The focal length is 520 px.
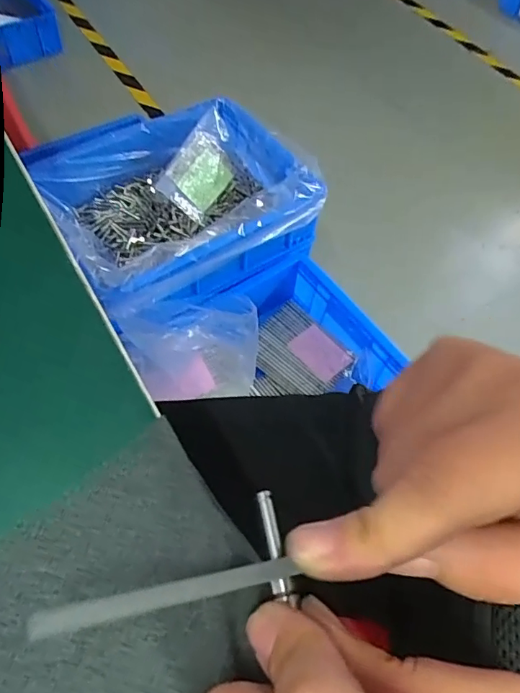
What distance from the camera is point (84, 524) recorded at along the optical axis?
5.67 inches

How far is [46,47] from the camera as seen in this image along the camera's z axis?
4.002 feet

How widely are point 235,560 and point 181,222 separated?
758 millimetres

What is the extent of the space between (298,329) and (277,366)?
78mm

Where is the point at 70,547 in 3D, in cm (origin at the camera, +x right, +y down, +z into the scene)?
(-5.1, 5.4, 14.1)

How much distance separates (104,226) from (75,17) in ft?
2.62

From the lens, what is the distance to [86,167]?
2.681ft

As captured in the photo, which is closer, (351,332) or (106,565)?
(106,565)

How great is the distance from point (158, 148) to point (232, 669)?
0.84 metres

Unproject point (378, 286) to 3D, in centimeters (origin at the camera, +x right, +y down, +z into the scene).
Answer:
(35.6, -18.1, 157.0)

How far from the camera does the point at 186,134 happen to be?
2.779ft

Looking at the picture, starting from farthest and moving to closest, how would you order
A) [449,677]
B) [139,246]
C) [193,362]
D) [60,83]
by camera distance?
[60,83] → [139,246] → [193,362] → [449,677]

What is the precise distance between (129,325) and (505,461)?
1.991ft

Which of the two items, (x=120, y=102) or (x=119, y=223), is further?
(x=120, y=102)

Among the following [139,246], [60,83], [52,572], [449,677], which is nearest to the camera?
[449,677]

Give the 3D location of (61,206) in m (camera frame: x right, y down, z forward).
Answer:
(-0.301, -0.213, 0.793)

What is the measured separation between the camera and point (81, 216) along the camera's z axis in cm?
84.4

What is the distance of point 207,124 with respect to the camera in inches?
34.10

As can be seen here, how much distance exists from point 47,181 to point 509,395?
79.6 cm

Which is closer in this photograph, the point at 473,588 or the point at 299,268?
the point at 473,588

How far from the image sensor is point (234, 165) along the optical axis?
0.90 metres

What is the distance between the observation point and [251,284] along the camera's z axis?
2.794ft

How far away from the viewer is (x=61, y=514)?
0.14 m
